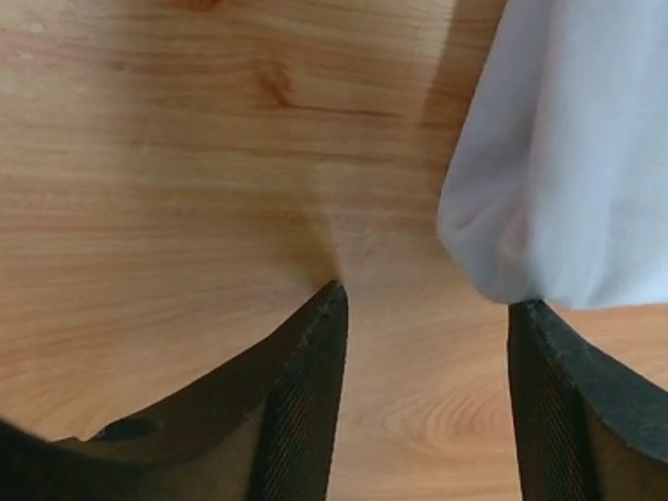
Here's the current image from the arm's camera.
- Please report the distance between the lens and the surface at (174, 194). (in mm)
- From the viewpoint of this photo, the surface at (174, 194) is 131 mm away.
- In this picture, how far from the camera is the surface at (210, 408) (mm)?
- Relative to the camera, the surface at (210, 408) sits at a depth of 87 mm.
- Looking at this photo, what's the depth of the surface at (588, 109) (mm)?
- The camera sees the surface at (588, 109) at a depth of 113 mm.
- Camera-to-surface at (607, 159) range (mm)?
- From the viewpoint of this photo, the surface at (607, 159) is 120 mm away.
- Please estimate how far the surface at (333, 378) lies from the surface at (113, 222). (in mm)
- Between the surface at (333, 378) and the surface at (113, 222), the distance is 50 mm.
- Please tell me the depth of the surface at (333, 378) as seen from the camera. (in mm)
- From where the picture was taken, the surface at (333, 378) is about 132 mm away.
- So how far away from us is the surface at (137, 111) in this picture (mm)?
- The camera sees the surface at (137, 111) at a depth of 120 mm.
